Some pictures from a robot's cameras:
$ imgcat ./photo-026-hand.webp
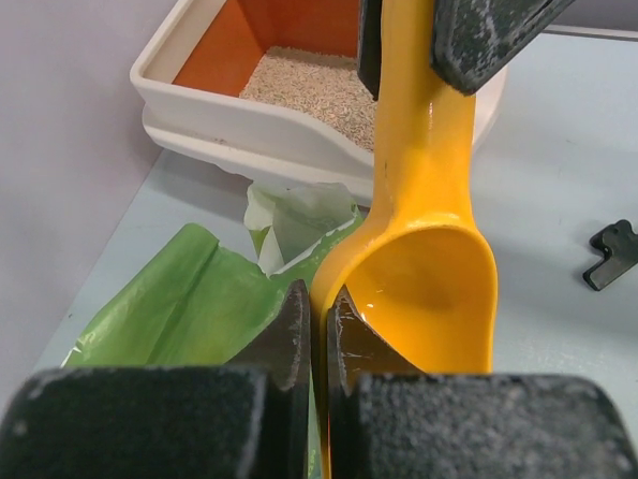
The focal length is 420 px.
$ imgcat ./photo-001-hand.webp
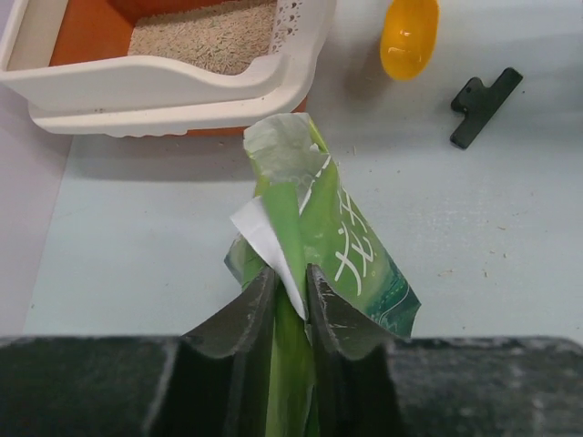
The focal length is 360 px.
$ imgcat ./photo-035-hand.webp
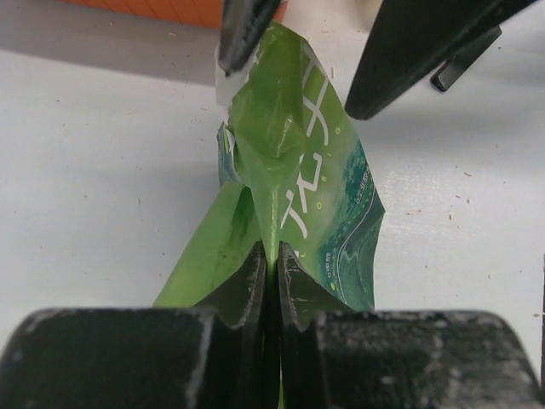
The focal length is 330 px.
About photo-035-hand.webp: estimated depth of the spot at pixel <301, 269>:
115 mm
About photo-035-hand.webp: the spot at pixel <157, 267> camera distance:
337 mm
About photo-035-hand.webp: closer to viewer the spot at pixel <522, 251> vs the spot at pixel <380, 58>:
the spot at pixel <380, 58>
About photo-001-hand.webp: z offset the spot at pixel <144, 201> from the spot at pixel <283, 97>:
162 mm
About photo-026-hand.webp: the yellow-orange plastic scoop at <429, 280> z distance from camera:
141 mm
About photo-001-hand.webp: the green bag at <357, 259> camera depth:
224 mm
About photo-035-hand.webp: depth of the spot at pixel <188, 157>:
356 mm
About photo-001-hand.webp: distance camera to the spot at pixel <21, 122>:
501 mm
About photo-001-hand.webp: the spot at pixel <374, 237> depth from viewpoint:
269 mm
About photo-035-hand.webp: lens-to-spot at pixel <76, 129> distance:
361 mm
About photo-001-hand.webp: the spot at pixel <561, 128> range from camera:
366 mm
